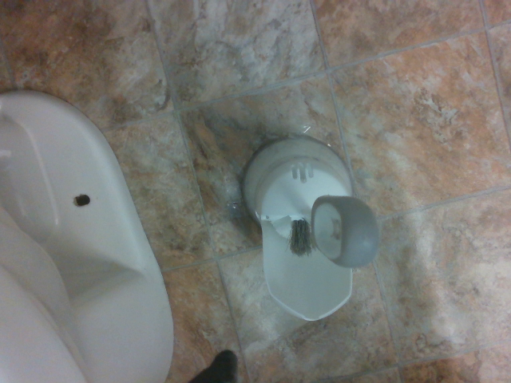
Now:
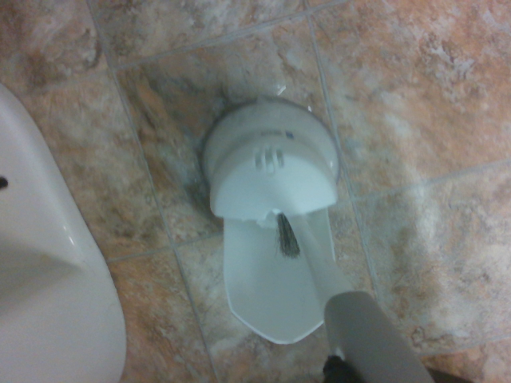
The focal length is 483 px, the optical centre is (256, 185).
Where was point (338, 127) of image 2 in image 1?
[352, 160]
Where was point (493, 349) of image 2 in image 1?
[486, 356]
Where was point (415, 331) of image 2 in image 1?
[419, 338]
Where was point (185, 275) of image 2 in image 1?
[224, 281]
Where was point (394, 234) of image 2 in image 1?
[398, 250]
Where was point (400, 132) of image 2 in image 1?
[401, 165]
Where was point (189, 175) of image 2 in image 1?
[231, 197]
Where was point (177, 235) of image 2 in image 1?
[220, 249]
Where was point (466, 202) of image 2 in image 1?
[456, 225]
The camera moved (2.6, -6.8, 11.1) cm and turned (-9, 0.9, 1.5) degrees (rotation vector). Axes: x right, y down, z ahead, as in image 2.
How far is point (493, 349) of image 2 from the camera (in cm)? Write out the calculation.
Same point in image 1: (486, 356)
Lens distortion: small
With the camera's turn undone = (486, 356) rotated by (9, -0.9, -1.5) degrees = (471, 268)
Disparity in y = 268 − 349 = -81 px
Pixels from centre = 268 − 185 = 83 px
Depth = (focal length × move down − pixels from centre × move ahead) ÷ disparity = (483 × (-6.8) − 83 × 11.1) ÷ (-81) = (-3284.4 − 921.3) ÷ (-81) = -4205.7 ÷ (-81) = 51.9 cm
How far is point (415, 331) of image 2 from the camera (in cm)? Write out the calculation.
Same point in image 1: (419, 338)
Lens distortion: small
With the camera's turn undone = (419, 338) rotated by (9, -0.9, -1.5) degrees = (408, 253)
Disparity in y = 253 − 331 = -78 px
Pixels from centre = 253 − 185 = 68 px
Depth = (focal length × move down − pixels from centre × move ahead) ÷ disparity = (483 × (-6.8) − 68 × 11.1) ÷ (-78) = (-3284.4 − 754.8) ÷ (-78) = -4039.2 ÷ (-78) = 51.8 cm
